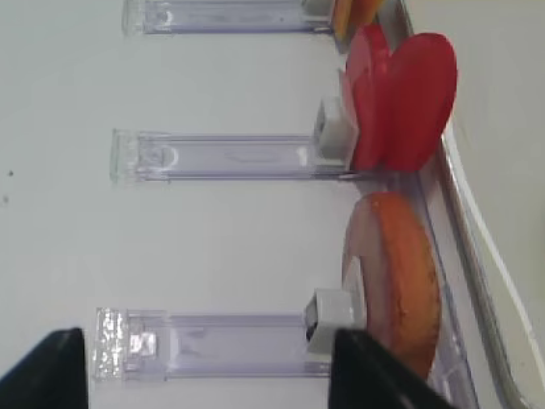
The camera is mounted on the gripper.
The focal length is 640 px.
What is the length of the red tomato slice at column 424, row 69 at its widest or tallest, whichever is longer in mm?
=> 71 mm
What distance separates the red tomato slice at column 424, row 69 from the camera in mm?
=> 333 mm
